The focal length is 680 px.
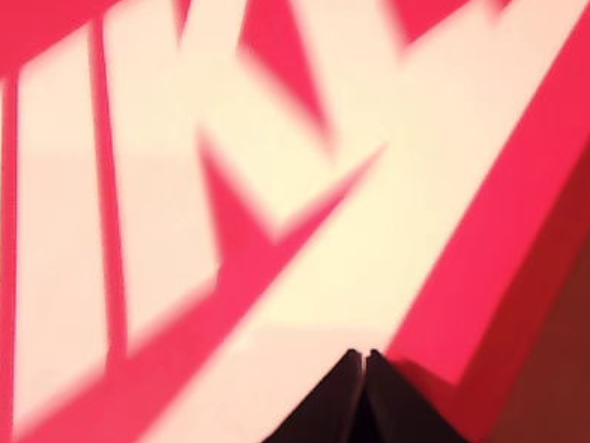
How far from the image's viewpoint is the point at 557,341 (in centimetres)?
24.1

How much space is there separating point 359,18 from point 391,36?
0.013m

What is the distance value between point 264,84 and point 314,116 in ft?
0.069

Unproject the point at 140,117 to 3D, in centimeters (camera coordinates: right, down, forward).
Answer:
(-4.7, -3.1, 21.2)

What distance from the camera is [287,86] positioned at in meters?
0.196

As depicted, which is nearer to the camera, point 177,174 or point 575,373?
point 177,174

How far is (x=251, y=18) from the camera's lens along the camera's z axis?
0.700ft

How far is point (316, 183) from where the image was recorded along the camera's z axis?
178 millimetres

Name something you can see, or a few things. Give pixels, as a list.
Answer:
- lid (165, 207)

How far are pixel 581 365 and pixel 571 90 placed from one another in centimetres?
11.5

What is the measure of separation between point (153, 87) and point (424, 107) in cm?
8.7

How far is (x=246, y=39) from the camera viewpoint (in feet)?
0.689

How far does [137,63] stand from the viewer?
0.222 metres

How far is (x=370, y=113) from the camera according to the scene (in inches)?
7.13

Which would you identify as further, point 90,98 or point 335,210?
point 90,98

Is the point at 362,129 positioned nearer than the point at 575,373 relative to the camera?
Yes

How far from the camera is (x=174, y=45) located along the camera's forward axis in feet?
0.721

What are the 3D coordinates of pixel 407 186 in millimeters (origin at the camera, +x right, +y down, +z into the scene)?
(28, -9, 167)
